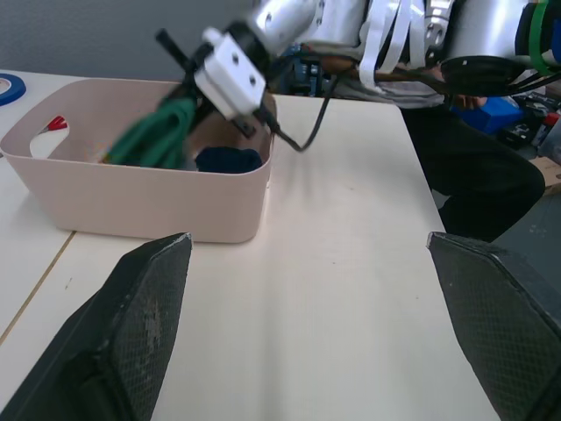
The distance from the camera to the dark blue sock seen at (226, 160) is 38.5 centimeters.
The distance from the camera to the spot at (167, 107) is 27.8 centimeters.
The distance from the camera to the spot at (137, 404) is 6.2 centimeters.
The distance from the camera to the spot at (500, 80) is 30.0 centimeters.
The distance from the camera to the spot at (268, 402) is 24.5 centimeters.
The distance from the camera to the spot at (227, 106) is 24.8 centimeters.
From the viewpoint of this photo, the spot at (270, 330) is 28.5 centimeters away.
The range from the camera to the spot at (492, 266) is 7.2 centimeters.
